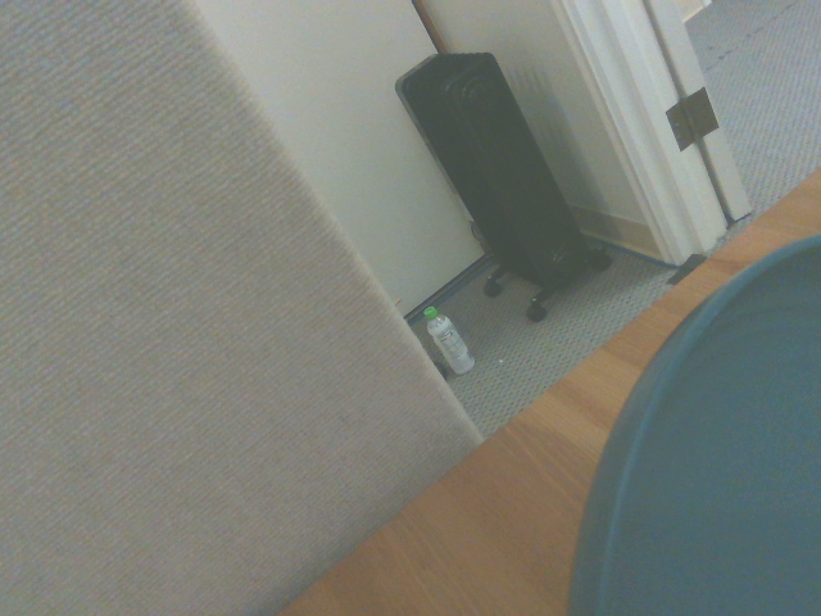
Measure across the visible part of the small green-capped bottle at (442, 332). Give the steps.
True span ≈ 19.4 cm
Endpoints: (428, 308), (466, 371)
Span in the image = √((466 - 428)² + (371 - 308)²) = 74 px
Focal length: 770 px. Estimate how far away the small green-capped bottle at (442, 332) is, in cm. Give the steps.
Distance = focal length × true span / span in the image = 770 × 19.4 / 74 = 201.9 cm
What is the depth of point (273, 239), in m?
0.455
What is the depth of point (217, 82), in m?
0.423
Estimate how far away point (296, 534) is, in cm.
51.6
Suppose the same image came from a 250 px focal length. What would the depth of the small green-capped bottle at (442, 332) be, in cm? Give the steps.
Distance = focal length × true span / span in the image = 250 × 19.4 / 74 = 65.5 cm
